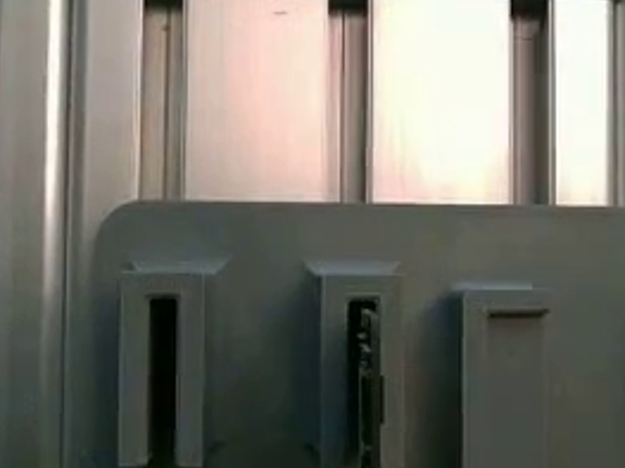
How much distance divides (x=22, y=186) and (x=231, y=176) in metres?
0.044

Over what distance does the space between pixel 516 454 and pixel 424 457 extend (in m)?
0.019

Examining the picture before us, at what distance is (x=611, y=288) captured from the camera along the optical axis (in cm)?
19.7

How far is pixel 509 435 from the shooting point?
18.6 centimetres

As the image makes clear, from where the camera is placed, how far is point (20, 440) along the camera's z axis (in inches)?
7.64

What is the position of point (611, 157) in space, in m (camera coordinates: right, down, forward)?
(0.065, -0.016, 0.205)

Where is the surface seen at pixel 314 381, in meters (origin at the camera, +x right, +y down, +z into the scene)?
(0.000, 0.029, 0.188)

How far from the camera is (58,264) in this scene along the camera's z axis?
0.197 metres

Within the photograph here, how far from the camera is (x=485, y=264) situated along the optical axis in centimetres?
19.5

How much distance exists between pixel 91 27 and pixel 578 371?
125 millimetres

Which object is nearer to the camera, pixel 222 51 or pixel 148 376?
pixel 148 376

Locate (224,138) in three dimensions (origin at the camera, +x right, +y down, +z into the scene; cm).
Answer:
(-1.9, -2.0, 20.0)

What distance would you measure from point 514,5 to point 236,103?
0.066 meters

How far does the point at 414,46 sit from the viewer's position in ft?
0.667

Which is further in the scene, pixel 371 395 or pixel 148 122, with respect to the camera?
pixel 148 122

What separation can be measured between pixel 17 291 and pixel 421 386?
0.086 meters

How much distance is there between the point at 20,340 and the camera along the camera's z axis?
0.640 ft

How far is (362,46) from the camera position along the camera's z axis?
0.674ft

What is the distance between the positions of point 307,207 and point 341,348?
0.031 metres

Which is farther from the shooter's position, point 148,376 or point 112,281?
point 112,281

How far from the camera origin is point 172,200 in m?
0.194
